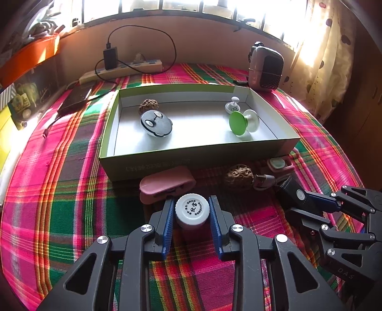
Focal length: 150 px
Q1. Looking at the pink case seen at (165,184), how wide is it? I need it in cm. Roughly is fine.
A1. 2 cm.

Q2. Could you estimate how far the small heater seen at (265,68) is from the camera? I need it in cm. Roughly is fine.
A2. 28 cm.

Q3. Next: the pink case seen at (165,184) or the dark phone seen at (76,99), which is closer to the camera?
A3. The pink case.

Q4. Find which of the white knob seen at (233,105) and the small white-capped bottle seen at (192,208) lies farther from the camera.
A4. The white knob.

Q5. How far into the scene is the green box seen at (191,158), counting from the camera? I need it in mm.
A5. 134 mm.

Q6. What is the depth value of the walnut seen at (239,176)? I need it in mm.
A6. 123 mm.

